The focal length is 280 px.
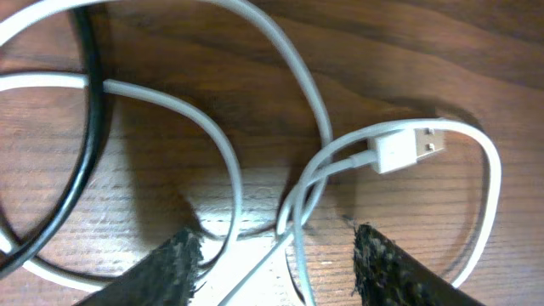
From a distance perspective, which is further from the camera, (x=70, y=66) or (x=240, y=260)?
(x=240, y=260)

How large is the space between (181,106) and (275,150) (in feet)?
0.106

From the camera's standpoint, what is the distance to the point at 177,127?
8.3 centimetres

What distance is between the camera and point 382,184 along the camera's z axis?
102mm

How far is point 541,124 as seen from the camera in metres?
0.106

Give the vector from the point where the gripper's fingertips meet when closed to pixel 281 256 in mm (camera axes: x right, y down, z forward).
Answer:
(5, 5, 11)

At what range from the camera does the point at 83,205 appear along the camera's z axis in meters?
0.086

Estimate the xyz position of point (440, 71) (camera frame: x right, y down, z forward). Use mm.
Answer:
(57, -27, 91)

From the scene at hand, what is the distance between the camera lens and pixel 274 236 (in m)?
0.102

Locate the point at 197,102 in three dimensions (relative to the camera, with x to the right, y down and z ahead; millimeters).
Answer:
(-21, -15, 81)

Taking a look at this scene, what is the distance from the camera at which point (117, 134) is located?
80mm

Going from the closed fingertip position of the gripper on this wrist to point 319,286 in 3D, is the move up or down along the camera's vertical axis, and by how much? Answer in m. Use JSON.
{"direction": "down", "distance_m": 0.021}

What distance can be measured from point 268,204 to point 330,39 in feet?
0.187

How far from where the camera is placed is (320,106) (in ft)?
0.285

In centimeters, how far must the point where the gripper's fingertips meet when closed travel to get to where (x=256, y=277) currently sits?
1.7

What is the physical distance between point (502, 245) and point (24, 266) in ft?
0.622

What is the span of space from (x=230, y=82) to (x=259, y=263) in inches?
2.64

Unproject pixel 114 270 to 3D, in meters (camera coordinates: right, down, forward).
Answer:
(-0.054, 0.042, 0.095)

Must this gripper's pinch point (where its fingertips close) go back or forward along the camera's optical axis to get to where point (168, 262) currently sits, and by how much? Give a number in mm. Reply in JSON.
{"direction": "back", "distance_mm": 20}

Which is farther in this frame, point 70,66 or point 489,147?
point 489,147

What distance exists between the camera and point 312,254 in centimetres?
10.8

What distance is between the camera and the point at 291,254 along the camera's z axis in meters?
0.106

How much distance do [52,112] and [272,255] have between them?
0.271 ft

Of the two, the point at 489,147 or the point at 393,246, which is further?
the point at 489,147

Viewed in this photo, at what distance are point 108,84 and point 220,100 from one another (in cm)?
3.1
